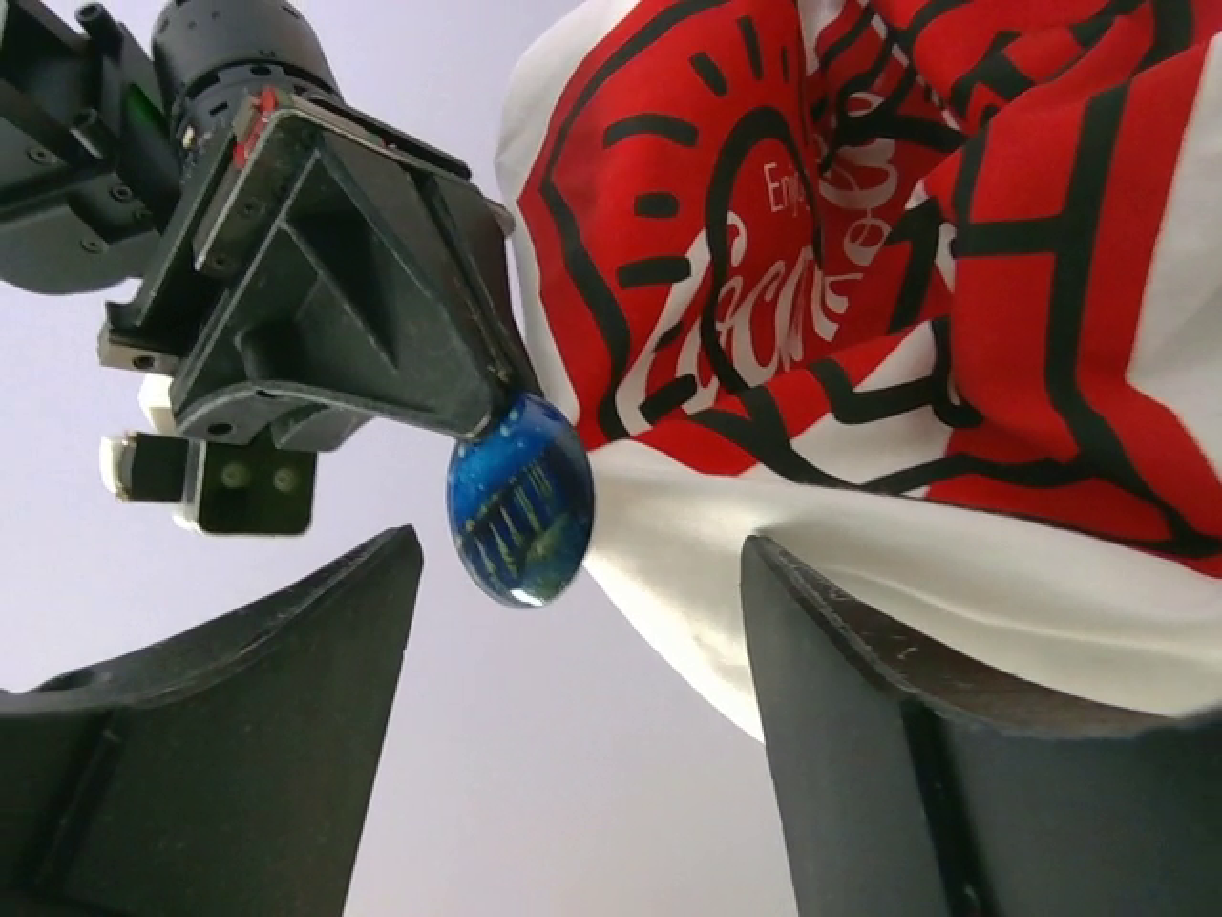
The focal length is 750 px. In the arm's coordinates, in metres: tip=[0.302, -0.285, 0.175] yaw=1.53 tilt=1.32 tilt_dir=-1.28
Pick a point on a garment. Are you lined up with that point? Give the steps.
Garment: pixel (736, 276)
Spot straight below the gripper: (578, 552)
Offset right in the picture ≈ -0.066 m (as if seen from straight overhead; perspective puts the point's pixel right of the landing spot)
Offset up in the picture ≈ -0.019 m (as if seen from straight overhead; perspective puts the point's pixel above the landing spot)
Picture right, in the arm's axes = (cos(yaw), sin(yaw)) = (cos(1.53), sin(1.53)) = (0.041, 0.999)
Picture up, in the arm's axes = (-sin(yaw), cos(yaw)) = (-0.999, 0.041)
Move = offset right × picture right + offset up × picture up = -0.066 × (0.041, 0.999) + (-0.019) × (-0.999, 0.041) = (0.016, -0.067) m
Goal = tip + move = (0.302, -0.285) + (0.016, -0.067) = (0.318, -0.352) m
Length of the move = √(0.016² + (-0.067)²) = 0.069 m
Lined up (within 0.02 m)? 0.069 ≥ 0.02, so no
